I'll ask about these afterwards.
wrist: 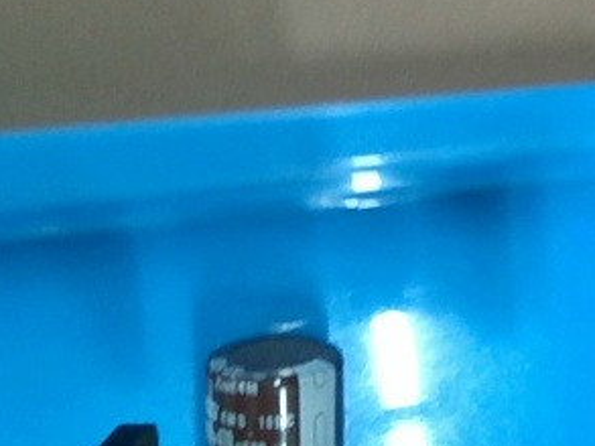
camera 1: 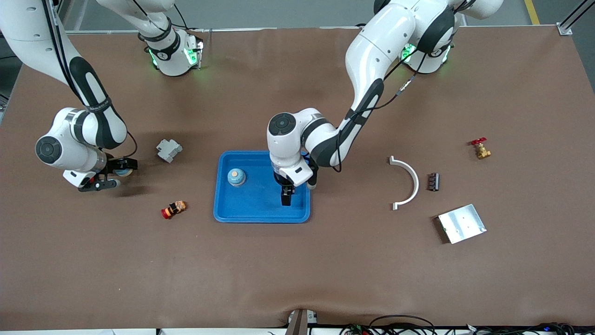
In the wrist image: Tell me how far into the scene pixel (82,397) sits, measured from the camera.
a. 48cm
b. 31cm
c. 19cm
c.
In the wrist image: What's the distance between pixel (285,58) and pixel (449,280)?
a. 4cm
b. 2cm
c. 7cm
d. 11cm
c.
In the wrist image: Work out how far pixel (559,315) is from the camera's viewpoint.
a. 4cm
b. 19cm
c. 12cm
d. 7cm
b.
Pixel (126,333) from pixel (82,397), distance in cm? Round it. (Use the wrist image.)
2cm
